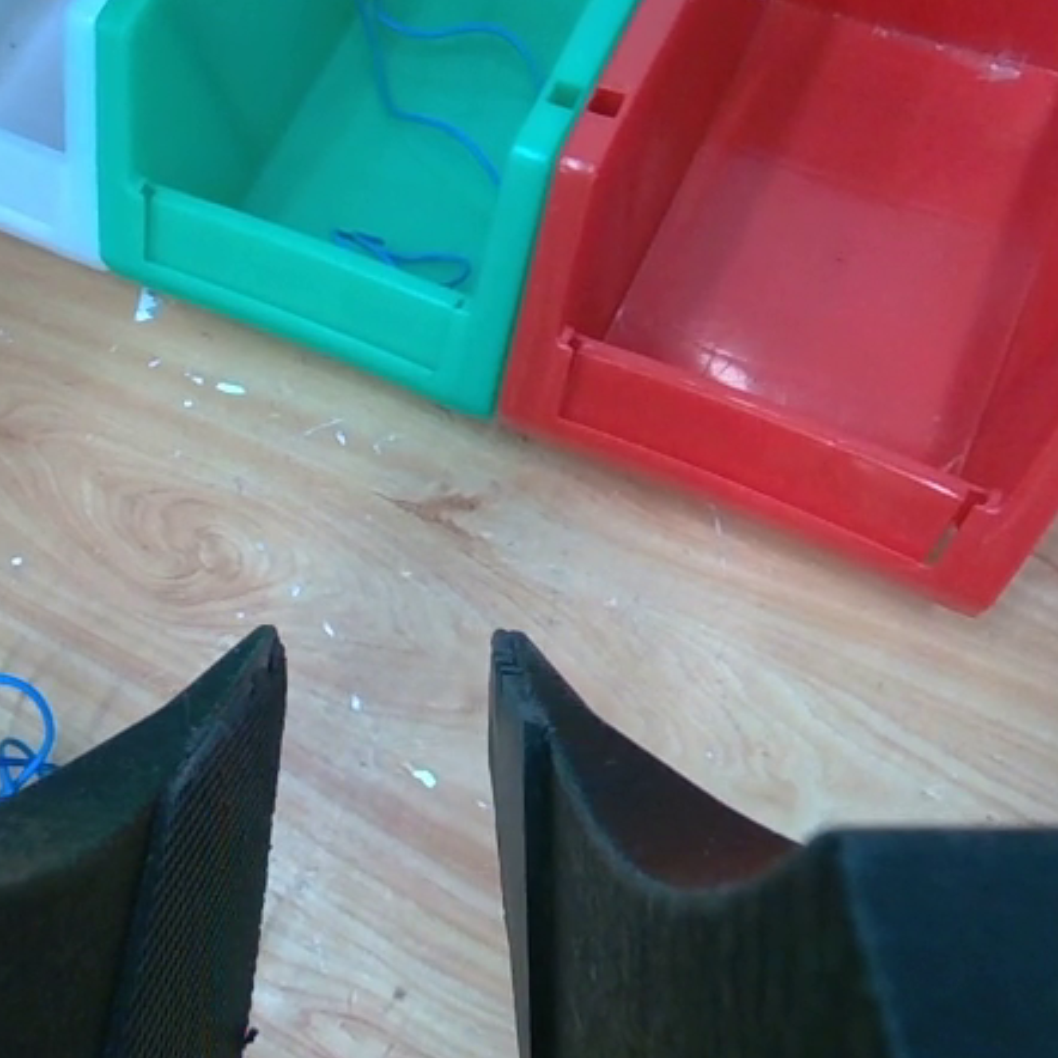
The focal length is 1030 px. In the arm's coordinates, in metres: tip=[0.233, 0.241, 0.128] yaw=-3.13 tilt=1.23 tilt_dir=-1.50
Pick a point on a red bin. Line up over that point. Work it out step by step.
Red bin: pixel (867, 271)
Spot straight below the gripper: (478, 762)
Gap right in the picture ≈ 0.110 m
Gap up in the picture ≈ 0.130 m
Picture right, in the arm's axes = (cos(yaw), sin(yaw)) = (cos(-3.13), sin(-3.13)) = (-1.000, -0.012)
Picture up, in the arm's axes = (-sin(yaw), cos(yaw)) = (0.012, -1.000)
Move = gap right × picture right + gap up × picture up = 0.110 × (-1.000, -0.012) + 0.130 × (0.012, -1.000) = (-0.108, -0.131) m
Goal = tip + move = (0.233, 0.241) + (-0.108, -0.131) = (0.125, 0.110) m
Distance to move = √((-0.108)² + (-0.131)²) = 0.170 m
Already lined up (within 0.02 m)? 0.170 ≥ 0.02, so no
